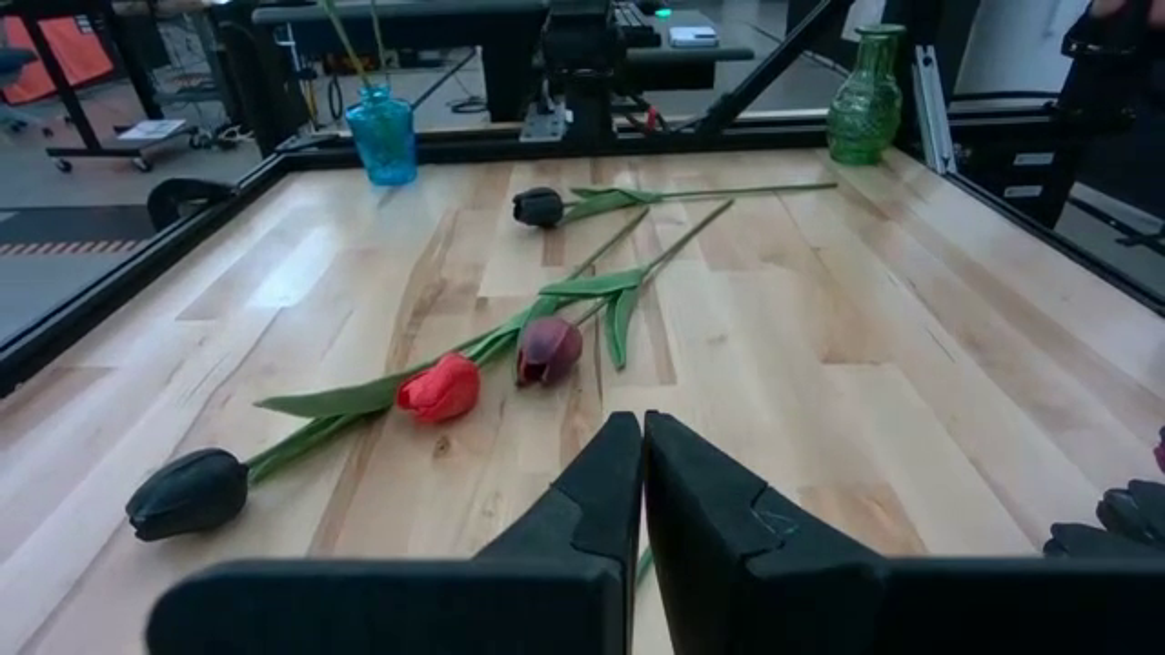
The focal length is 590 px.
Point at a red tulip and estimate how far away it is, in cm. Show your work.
Pixel: (441, 386)
Edges: (411, 413), (479, 368)
Span in pixels = sqrt((479 - 411)^2 + (413 - 368)^2) = 82 px
Actual span: about 4.4 cm
Depth = focal length * actual span / span in pixels = 590 * 4.4 / 82 = 31.7 cm
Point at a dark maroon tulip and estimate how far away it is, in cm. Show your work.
Pixel: (548, 350)
Edges: (549, 317), (549, 382)
Span in pixels = 382 - 317 = 65 px
Actual span: about 3.9 cm
Depth = focal length * actual span / span in pixels = 590 * 3.9 / 65 = 35.4 cm
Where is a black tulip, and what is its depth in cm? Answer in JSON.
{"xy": [188, 492], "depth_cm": 25.2}
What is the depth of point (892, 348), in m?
0.364
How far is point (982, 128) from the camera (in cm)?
69.2
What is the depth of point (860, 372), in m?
0.346
